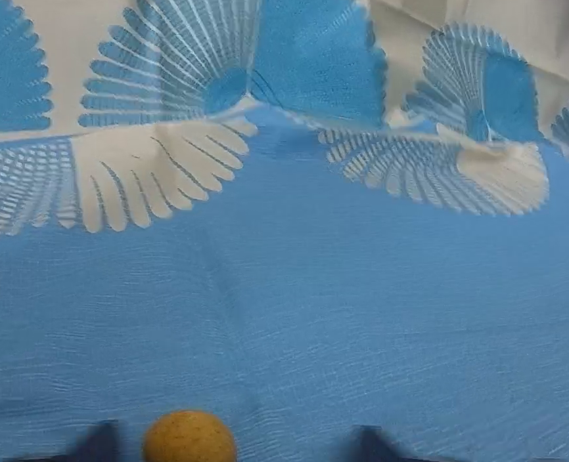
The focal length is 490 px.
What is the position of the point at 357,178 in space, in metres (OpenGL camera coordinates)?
(0.049, 0.036, -0.329)

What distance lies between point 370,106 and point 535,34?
0.304 meters

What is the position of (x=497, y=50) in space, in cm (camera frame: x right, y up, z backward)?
(25.1, 22.2, -51.8)

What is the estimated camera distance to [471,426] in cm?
15.7

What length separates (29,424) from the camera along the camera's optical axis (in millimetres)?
134

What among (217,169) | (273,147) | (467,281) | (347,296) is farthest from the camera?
(273,147)

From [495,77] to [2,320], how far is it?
0.552 meters

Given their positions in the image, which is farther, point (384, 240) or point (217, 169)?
point (217, 169)

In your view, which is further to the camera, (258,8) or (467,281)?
(258,8)

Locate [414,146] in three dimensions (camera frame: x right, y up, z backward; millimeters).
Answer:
(106, 72, -391)

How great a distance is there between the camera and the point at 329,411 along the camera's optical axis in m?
0.157

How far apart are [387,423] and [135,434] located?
3.32 inches

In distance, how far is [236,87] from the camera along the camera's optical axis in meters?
0.398

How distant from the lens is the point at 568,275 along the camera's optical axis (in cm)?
27.3

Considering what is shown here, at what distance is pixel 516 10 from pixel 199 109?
16.46 inches

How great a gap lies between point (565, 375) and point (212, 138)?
0.821 ft

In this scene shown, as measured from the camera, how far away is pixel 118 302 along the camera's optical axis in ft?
0.631

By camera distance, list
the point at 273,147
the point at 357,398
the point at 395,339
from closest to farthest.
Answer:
the point at 357,398, the point at 395,339, the point at 273,147

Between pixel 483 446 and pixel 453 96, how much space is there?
403 mm

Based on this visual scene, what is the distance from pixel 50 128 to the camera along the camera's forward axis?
13.43 inches

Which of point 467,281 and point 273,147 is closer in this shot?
point 467,281

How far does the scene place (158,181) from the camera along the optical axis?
0.273 meters

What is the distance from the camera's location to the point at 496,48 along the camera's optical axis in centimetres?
51.7
